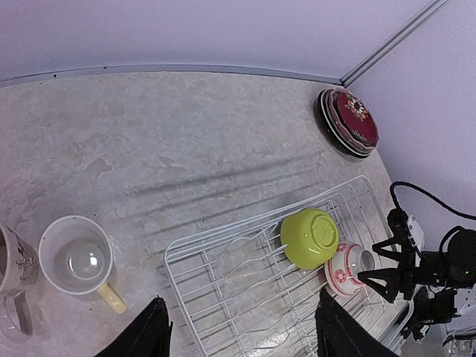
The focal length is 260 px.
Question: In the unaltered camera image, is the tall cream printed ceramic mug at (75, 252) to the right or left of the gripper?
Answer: Left

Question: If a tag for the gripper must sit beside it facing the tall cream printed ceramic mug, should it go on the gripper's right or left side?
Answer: Left

